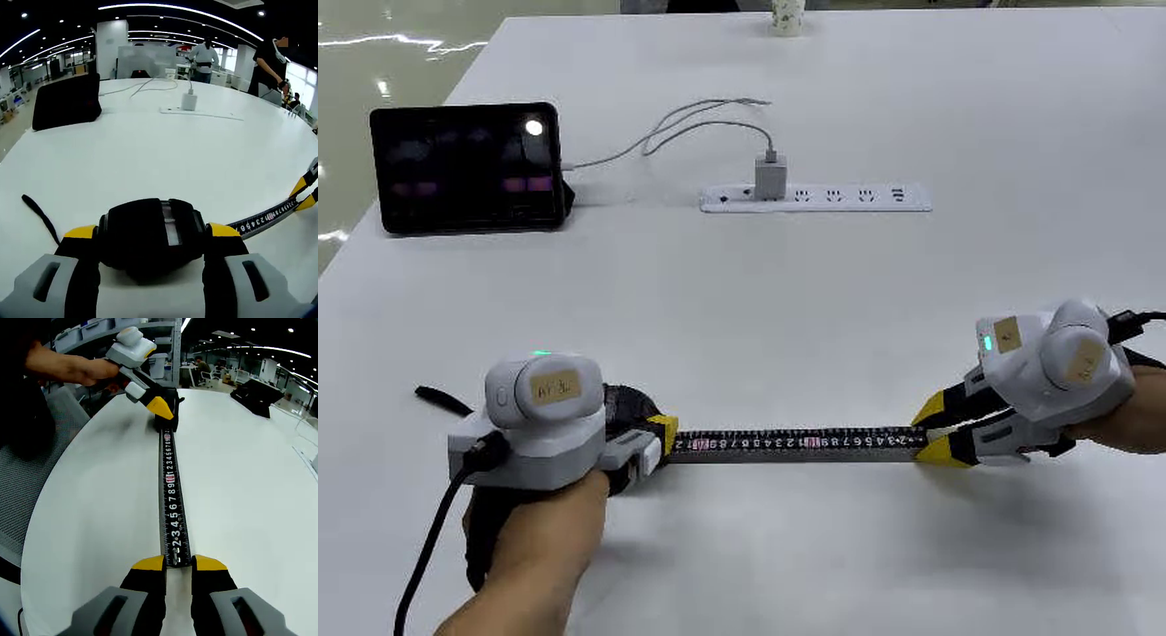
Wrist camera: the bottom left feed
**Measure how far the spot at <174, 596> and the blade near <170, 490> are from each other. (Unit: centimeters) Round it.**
11 cm

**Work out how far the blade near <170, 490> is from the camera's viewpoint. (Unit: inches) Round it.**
6 in

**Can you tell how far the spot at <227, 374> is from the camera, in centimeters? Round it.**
340 cm

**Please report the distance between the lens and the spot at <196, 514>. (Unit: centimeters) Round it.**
15 cm

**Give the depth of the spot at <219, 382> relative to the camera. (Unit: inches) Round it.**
149 in

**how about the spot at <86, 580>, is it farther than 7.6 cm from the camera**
yep

